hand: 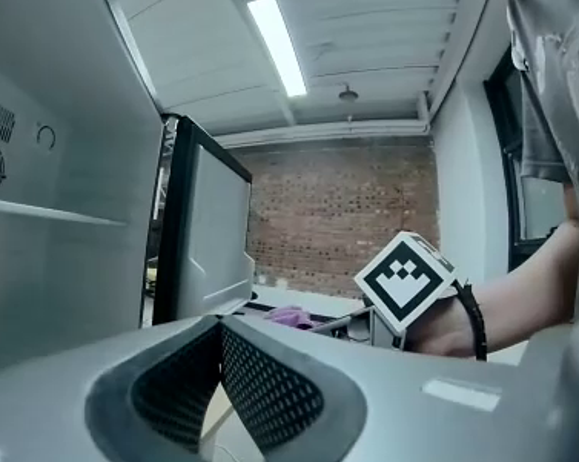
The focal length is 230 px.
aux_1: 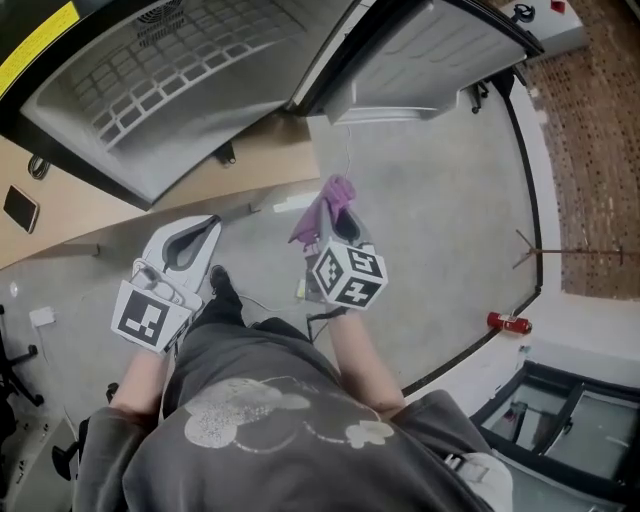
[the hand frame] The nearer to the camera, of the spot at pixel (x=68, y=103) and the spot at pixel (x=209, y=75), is the spot at pixel (x=68, y=103).
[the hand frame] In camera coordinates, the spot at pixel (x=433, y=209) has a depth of 2.99 m.
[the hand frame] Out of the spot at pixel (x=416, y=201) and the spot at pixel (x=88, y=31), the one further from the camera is the spot at pixel (x=416, y=201).
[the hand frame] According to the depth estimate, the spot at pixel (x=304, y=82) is 1.97 m from the camera.
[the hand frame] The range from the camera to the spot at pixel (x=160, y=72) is 2.01 m.
